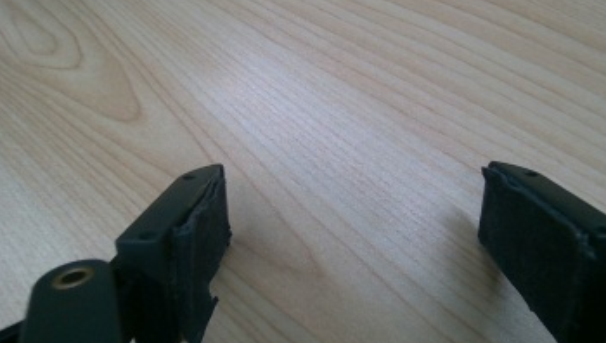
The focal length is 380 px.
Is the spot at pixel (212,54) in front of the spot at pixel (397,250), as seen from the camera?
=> no
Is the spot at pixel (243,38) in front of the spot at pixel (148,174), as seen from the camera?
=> no
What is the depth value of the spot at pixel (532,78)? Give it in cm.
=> 12.9
